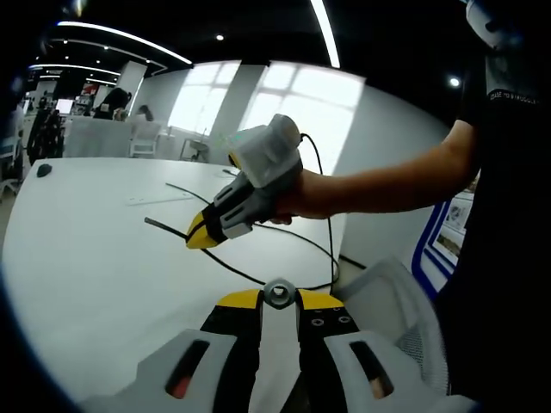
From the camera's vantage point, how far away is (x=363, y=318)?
30.5cm

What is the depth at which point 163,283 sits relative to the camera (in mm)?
254

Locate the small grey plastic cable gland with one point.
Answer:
[280, 293]

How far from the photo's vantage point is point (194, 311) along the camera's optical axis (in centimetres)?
23.6

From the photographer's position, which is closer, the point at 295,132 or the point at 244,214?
the point at 295,132

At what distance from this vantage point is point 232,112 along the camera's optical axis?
299.8 cm

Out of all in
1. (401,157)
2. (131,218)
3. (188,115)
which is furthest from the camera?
(188,115)

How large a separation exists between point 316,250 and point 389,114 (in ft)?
8.148

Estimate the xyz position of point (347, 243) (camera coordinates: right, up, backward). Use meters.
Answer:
(0.992, -0.505, -2.470)

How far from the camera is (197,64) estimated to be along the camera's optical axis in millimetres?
3243

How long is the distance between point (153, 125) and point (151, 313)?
3.147 m

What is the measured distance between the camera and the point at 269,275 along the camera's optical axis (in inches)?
16.14

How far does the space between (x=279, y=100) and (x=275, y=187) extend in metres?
3.076

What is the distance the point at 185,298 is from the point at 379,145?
2635 millimetres

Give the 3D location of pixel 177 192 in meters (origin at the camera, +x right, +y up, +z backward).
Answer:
(-0.406, 0.067, -0.652)

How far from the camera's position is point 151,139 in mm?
2317

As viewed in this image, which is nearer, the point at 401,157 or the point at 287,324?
the point at 287,324

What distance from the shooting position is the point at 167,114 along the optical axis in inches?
144.08
